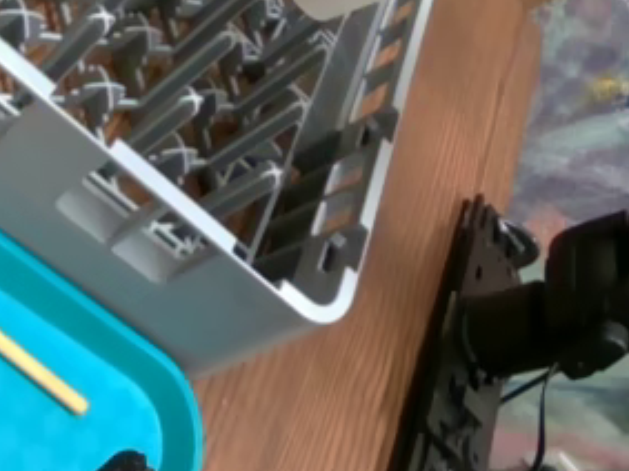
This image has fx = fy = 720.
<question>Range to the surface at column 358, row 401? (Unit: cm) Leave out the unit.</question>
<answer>47.6</answer>
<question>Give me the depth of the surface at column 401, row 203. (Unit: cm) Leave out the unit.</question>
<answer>58.1</answer>
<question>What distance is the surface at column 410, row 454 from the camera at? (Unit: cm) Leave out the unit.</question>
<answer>47.2</answer>
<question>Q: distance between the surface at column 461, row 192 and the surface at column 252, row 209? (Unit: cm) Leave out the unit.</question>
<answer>26.3</answer>
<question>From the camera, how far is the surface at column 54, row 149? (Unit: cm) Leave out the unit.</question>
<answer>28.1</answer>
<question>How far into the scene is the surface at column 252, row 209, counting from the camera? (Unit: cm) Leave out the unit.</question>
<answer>45.4</answer>
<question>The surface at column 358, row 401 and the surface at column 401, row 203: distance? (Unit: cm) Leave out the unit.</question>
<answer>17.5</answer>
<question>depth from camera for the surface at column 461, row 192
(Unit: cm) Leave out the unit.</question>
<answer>65.2</answer>
